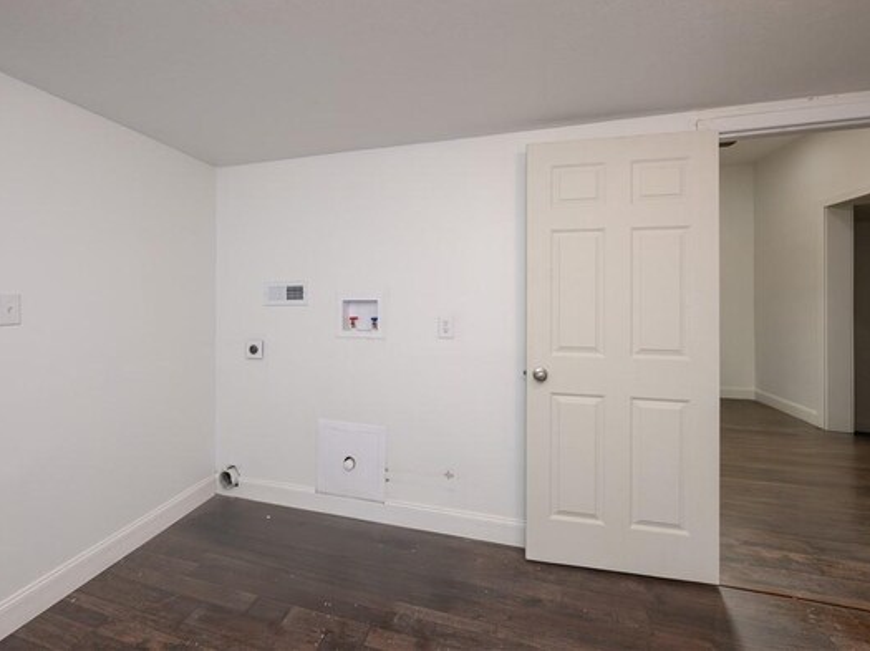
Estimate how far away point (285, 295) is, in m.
2.789
